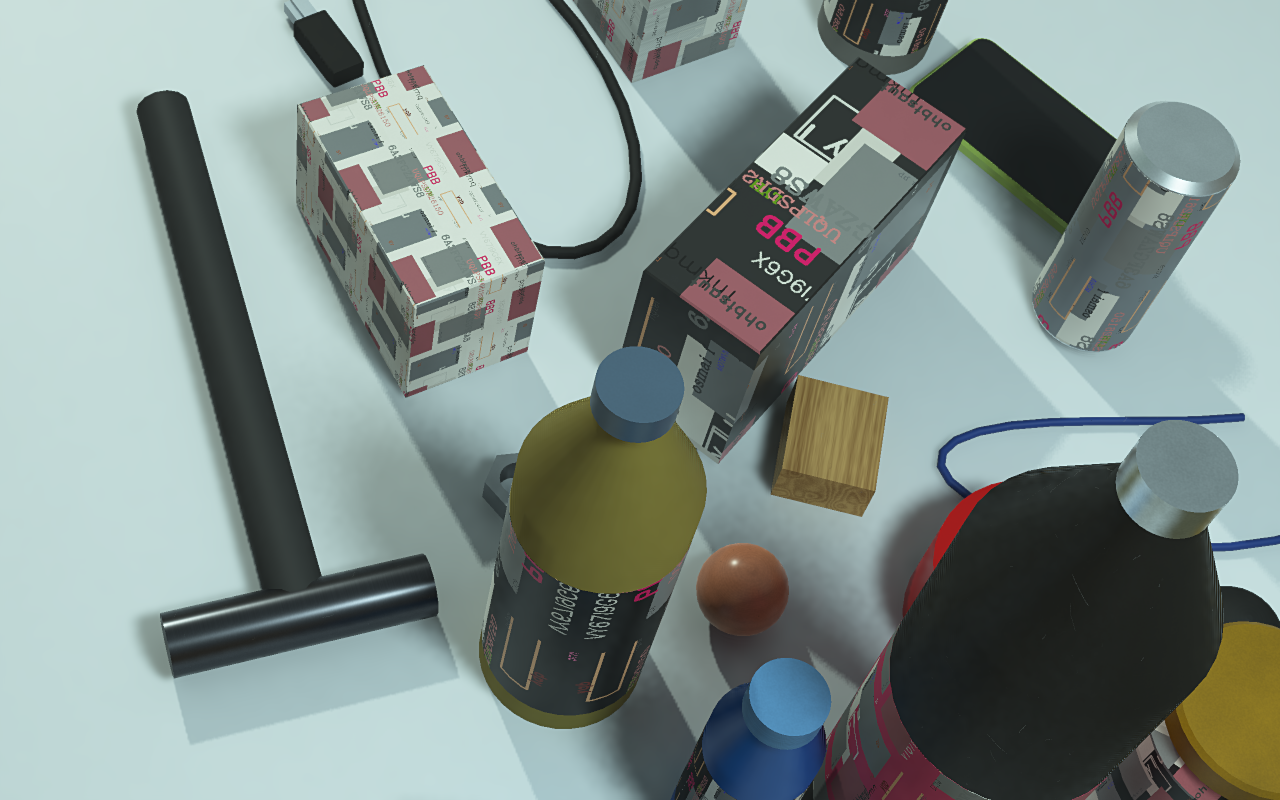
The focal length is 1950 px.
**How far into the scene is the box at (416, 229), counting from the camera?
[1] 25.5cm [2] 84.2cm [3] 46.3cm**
[2] 84.2cm

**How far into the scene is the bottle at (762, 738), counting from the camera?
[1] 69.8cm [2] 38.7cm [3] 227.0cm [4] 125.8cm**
[1] 69.8cm

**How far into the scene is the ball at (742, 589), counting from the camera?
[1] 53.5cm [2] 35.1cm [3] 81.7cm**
[3] 81.7cm

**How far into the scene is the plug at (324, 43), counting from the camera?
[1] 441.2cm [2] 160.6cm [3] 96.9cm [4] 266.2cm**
[3] 96.9cm

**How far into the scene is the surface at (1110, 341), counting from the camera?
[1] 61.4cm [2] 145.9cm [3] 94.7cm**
[3] 94.7cm

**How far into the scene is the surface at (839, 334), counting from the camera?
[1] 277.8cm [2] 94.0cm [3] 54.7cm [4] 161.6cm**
[2] 94.0cm

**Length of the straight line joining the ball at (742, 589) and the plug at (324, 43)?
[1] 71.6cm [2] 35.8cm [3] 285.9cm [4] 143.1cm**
[2] 35.8cm

